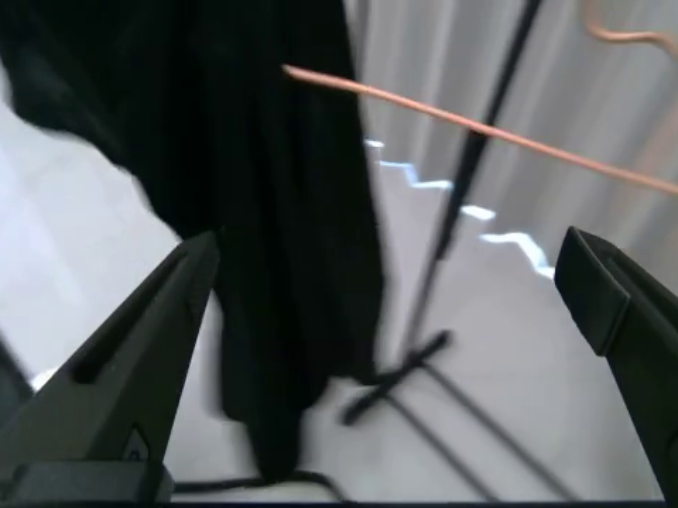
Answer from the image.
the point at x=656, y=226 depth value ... 42.8 in.
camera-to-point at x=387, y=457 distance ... 42.1 in.
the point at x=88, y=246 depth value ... 55.3 in.
